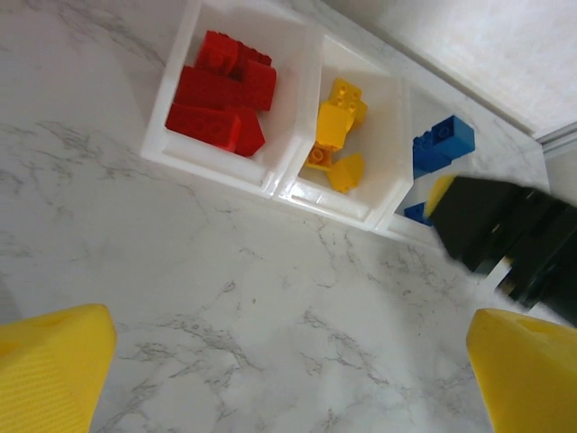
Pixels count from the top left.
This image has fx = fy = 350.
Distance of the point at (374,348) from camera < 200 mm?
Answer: no
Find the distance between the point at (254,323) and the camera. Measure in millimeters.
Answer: 319 mm
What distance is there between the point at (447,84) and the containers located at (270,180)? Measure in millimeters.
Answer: 463 mm
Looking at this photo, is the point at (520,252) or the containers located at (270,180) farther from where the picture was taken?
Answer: the containers located at (270,180)
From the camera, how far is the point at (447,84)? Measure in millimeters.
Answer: 615 mm
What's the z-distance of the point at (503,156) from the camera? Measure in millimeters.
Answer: 648 mm
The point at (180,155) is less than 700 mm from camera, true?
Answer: yes
